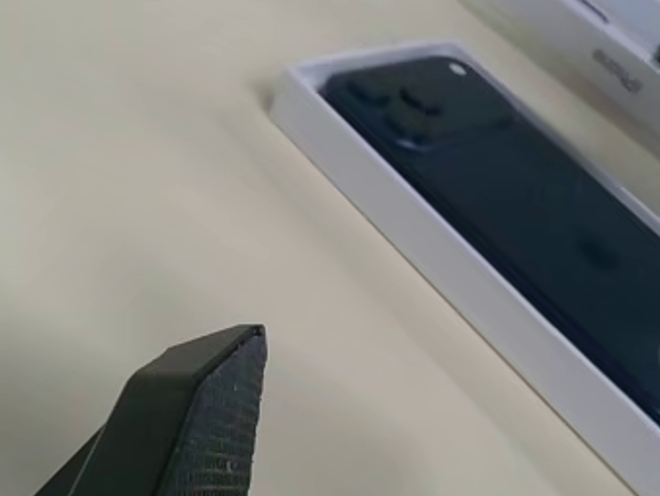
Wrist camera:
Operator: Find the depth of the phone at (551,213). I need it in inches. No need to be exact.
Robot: 10
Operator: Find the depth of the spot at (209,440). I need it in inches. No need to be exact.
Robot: 3
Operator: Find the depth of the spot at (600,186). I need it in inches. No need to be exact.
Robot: 10
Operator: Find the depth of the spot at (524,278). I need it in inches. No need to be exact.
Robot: 8
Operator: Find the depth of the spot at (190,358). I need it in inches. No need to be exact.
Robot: 3
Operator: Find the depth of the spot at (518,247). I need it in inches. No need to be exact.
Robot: 9
